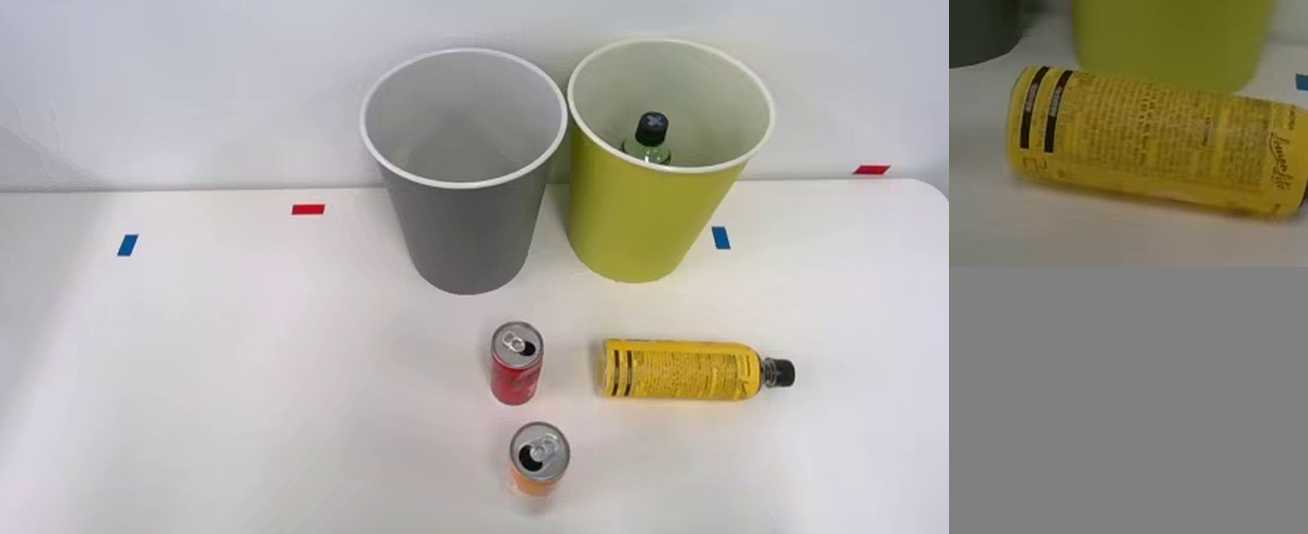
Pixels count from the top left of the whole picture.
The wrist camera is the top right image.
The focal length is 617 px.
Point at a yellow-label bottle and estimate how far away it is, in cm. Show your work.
Position in the image: (1188, 142)
Endpoints: (1187, 205), (1204, 92)
Size in the image = √((1204 − 1187)² + (205 − 92)²) = 114 px
Actual size ≈ 6.3 cm
Depth = focal length × actual size ÷ size in the image = 617 × 6.3 ÷ 114 = 34.1 cm
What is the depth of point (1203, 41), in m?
0.468
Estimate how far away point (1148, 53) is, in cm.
47.0
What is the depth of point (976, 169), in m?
0.361
